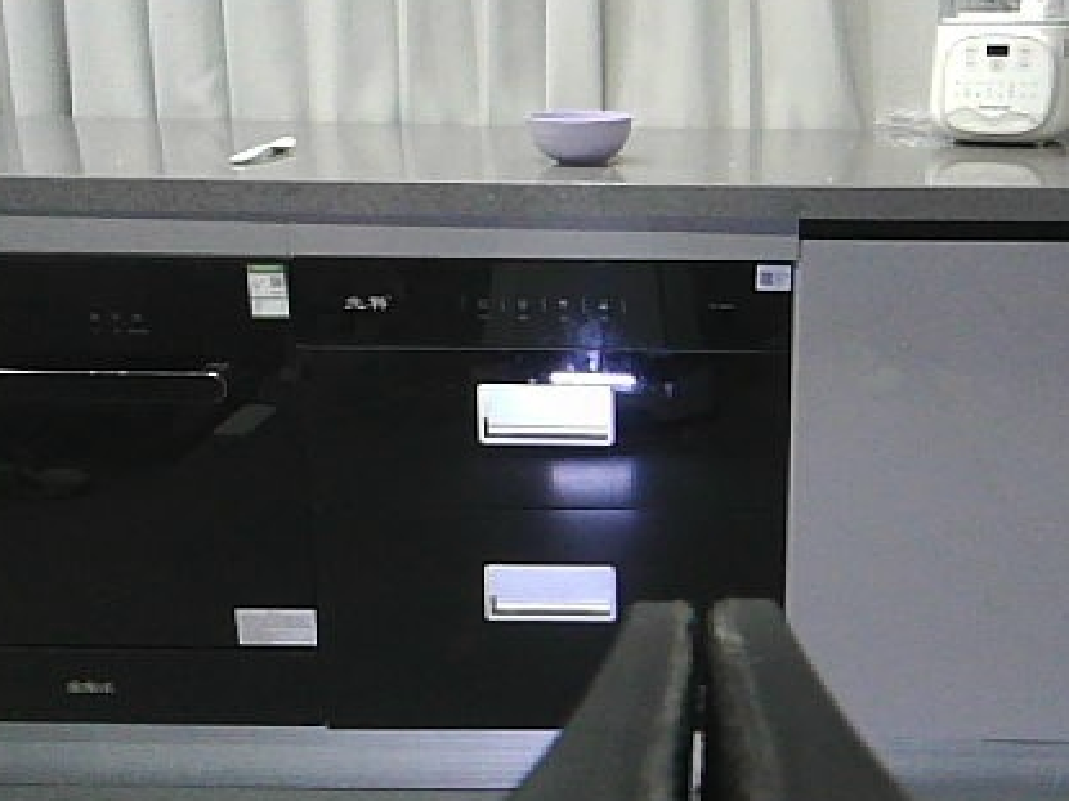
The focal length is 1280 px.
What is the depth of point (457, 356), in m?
1.52
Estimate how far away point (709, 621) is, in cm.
11.3
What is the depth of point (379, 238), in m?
1.47
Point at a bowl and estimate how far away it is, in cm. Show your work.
Location: (573, 135)
Endpoints: (534, 139), (624, 139)
Span in the image = 624 - 534 = 90 px
Physical span ≈ 10.9 cm
Distance = focal length · physical span / span in the image = 1280 · 10.9 / 90 = 155.0 cm
